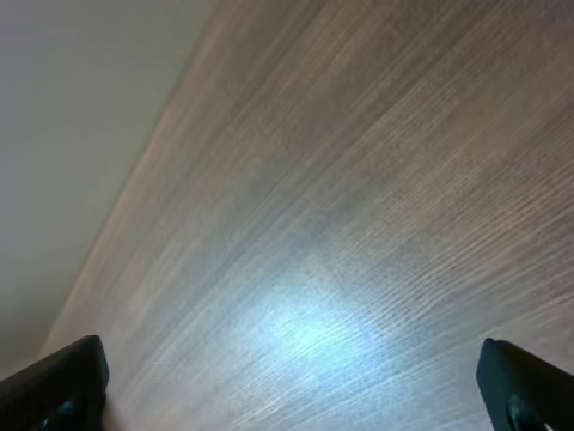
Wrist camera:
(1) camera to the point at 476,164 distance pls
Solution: Around 0.258m.
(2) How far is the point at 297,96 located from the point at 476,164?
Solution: Around 0.176m.
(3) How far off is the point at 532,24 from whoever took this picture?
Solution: Around 0.233m.
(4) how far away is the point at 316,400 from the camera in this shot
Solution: Around 0.356m.
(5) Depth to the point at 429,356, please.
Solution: Around 0.283m.
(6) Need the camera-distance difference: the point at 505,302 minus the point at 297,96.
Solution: Around -0.114m.
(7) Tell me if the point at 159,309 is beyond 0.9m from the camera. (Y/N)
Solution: N.
